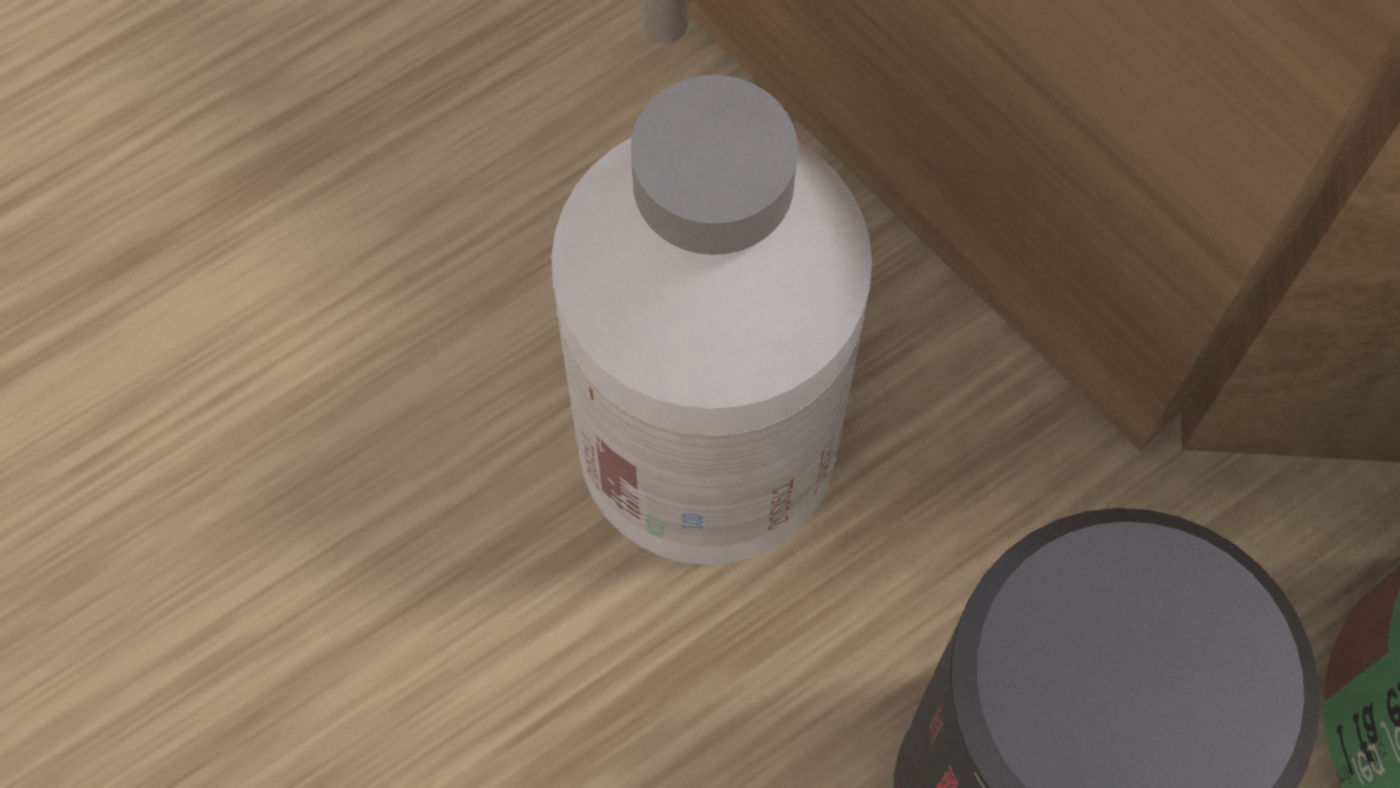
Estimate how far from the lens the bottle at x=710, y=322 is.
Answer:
~0.384 m
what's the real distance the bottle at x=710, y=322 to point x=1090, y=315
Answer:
~0.127 m
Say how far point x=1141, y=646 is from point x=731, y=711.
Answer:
~0.142 m
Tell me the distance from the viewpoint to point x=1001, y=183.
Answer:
~0.466 m
